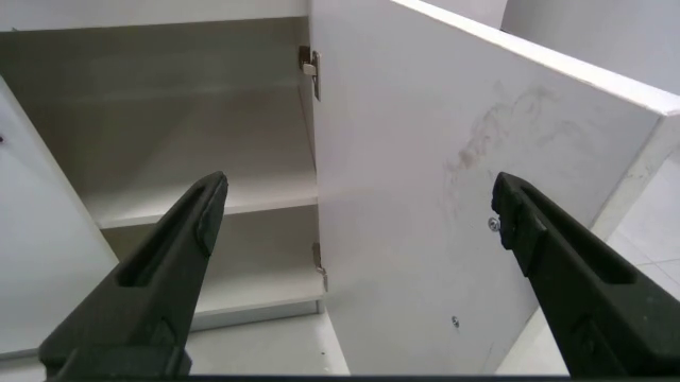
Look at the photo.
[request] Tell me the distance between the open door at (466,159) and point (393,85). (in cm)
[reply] ~8.8cm
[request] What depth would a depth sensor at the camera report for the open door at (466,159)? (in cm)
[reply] ~18.5cm
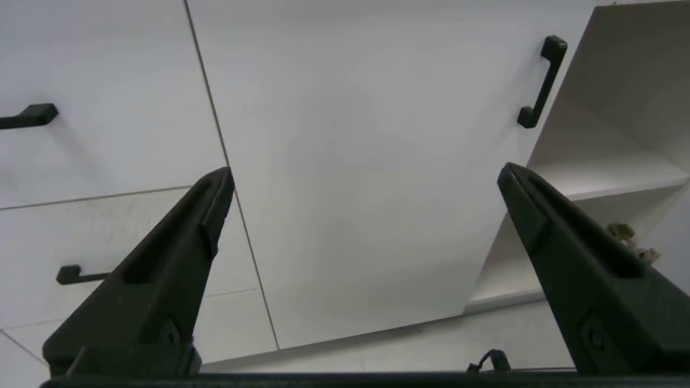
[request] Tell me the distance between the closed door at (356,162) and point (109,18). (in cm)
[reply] ~26.8cm
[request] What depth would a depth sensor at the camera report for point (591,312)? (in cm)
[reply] ~8.2cm
